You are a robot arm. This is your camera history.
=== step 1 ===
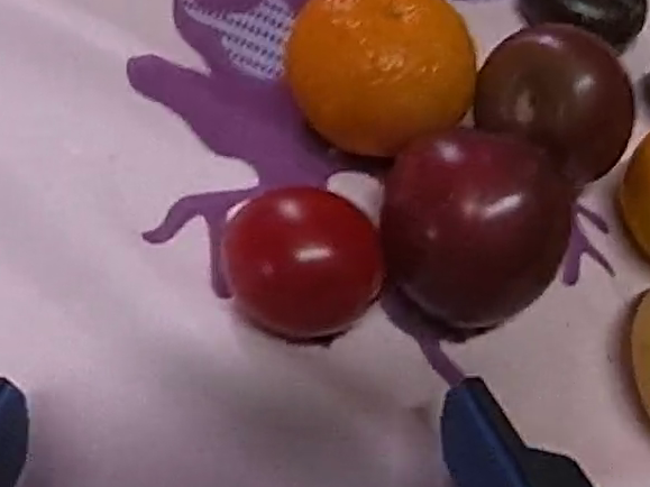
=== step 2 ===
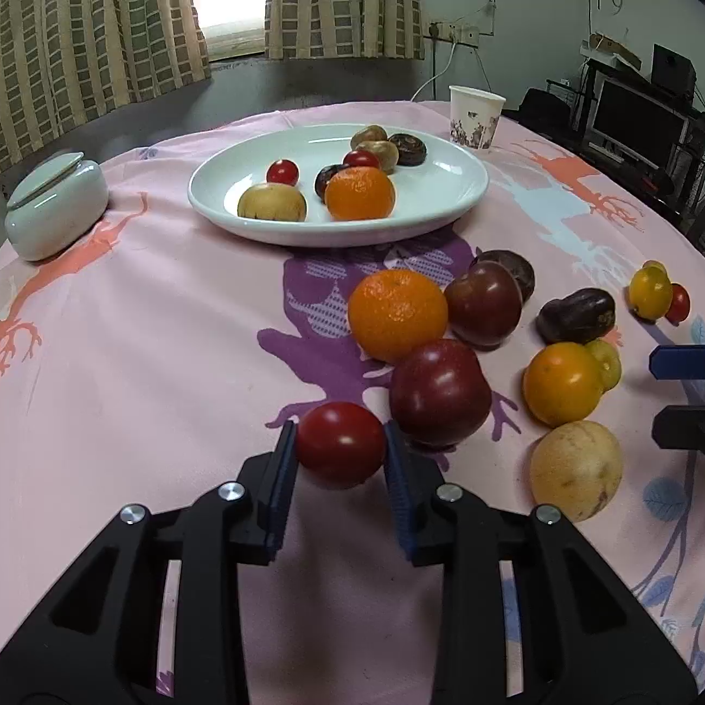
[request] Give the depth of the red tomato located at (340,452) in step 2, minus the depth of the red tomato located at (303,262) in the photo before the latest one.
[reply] -22mm.
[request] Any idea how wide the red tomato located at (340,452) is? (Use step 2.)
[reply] 31mm.
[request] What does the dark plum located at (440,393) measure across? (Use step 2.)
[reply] 37mm.
